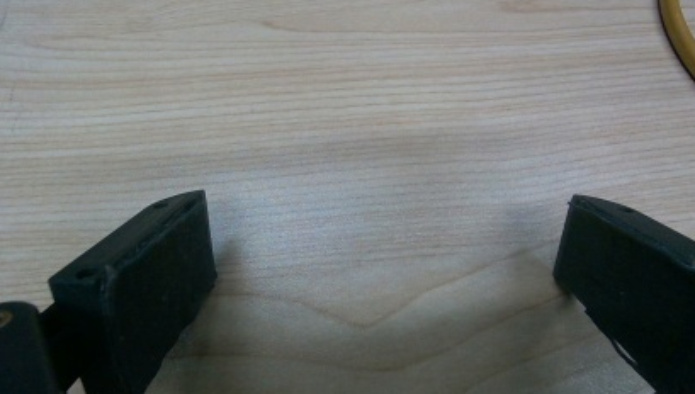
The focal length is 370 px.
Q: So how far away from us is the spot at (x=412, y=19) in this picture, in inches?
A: Somewhere near 6.6 in.
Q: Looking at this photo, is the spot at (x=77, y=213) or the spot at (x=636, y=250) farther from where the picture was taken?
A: My answer is the spot at (x=77, y=213).
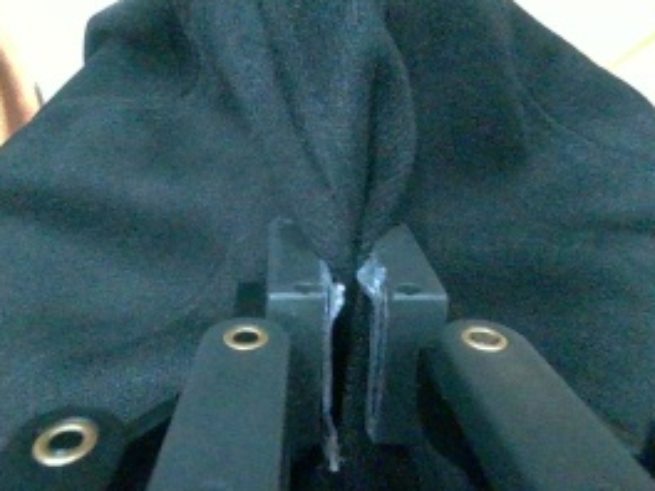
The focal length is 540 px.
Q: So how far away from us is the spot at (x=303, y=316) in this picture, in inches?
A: Somewhere near 3.3 in.
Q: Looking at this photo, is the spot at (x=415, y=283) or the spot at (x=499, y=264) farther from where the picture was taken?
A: My answer is the spot at (x=499, y=264).
